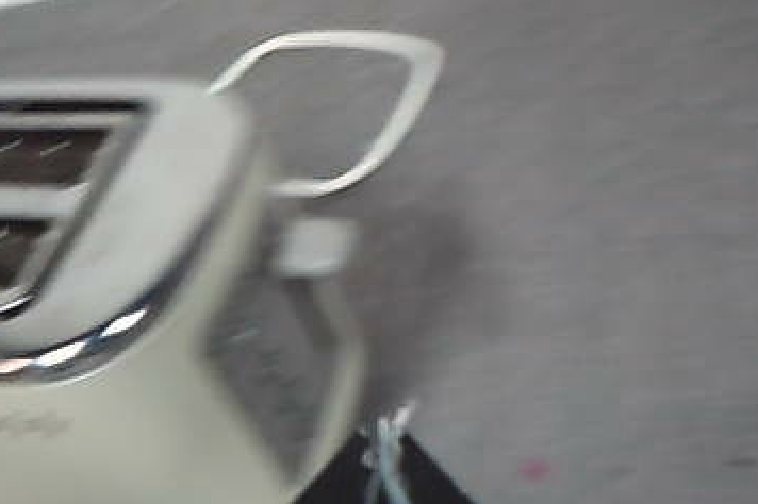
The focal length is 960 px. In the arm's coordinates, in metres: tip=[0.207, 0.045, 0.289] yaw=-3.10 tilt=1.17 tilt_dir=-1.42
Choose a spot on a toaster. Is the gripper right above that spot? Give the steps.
Toaster: pixel (33, 309)
Where the gripper would land: below the picture
Offset right in the picture ≈ -0.149 m
Offset up in the picture ≈ 0.143 m
Picture right, in the arm's axes = (cos(yaw), sin(yaw)) = (cos(-3.10), sin(-3.10)) = (-0.999, -0.042)
Picture up, in the arm's axes = (-sin(yaw), cos(yaw)) = (0.042, -0.999)
Move = offset right * picture right + offset up * picture up = -0.149 * (-0.999, -0.042) + 0.143 * (0.042, -0.999) = (0.155, -0.137) m
New position = tip + move = (0.207, 0.045) + (0.155, -0.137) = (0.362, -0.092) m
Length of the move = sqrt(0.155^2 + (-0.137)^2) = 0.207 m
Lined up (within 0.02 m)? 0.207 >= 0.02, so no
